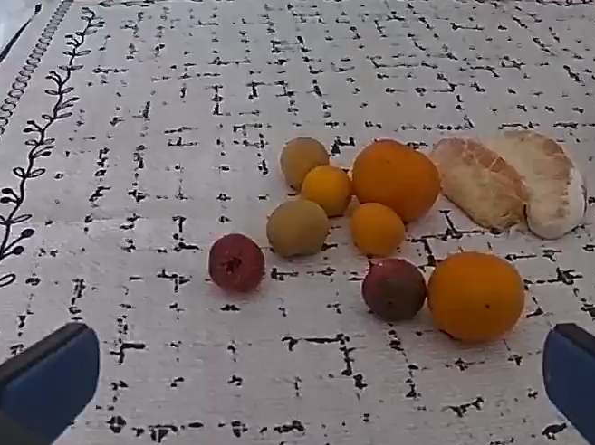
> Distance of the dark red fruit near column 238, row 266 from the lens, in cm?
28.0 cm
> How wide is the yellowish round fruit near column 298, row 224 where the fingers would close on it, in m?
0.028 m
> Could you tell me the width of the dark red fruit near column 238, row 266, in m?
0.023 m
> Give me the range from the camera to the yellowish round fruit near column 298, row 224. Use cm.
30.1 cm
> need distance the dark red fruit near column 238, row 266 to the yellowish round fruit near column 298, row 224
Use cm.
3.6 cm
